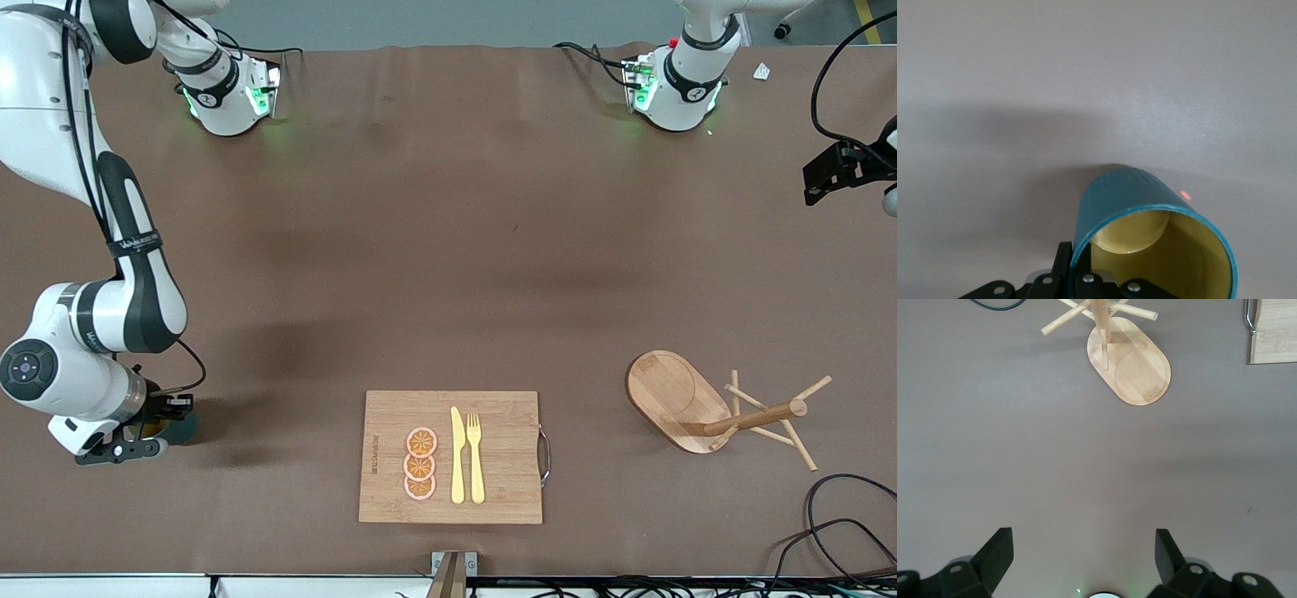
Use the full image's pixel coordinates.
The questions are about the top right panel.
Which is closest to the camera between the round teal cup at pixel column 1134, row 192 and the point at column 1295, row 215?
[a] the point at column 1295, row 215
[b] the round teal cup at pixel column 1134, row 192
Answer: b
Please determine whether the point at column 1156, row 227 is closer to the camera than the point at column 1151, row 205.
[a] Yes
[b] No
Answer: b
What is the direct line distance between the point at column 1295, row 215 and the round teal cup at pixel column 1134, row 192?
[a] 93 millimetres
[b] 378 millimetres
[c] 187 millimetres
[d] 763 millimetres
Answer: c
Does the point at column 935, row 230 appear closer to the camera than the point at column 1143, row 193 in this picture?
[a] No
[b] Yes
Answer: a
